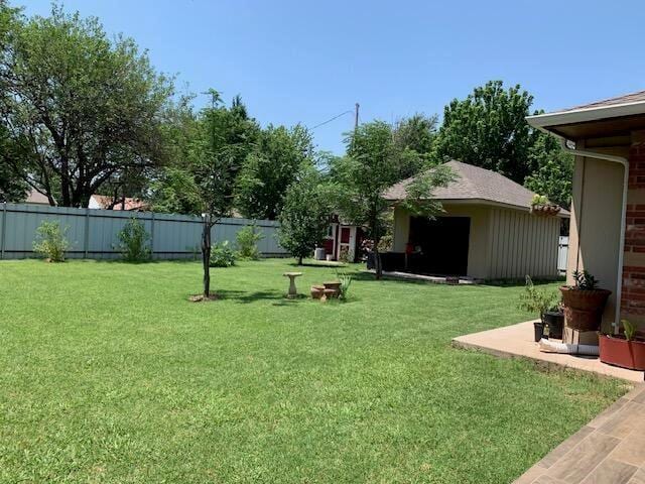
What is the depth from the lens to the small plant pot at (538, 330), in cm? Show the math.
Edge pixels: (537, 321), (537, 342)
Actual span parallel to the image plane ≈ 25.6 cm
Span in pixels = 342 - 321 = 21 px
Focal length ≈ 490 px
Distance = focal length × actual span / span in pixels = 490 × 25.6 / 21 = 597.3 cm
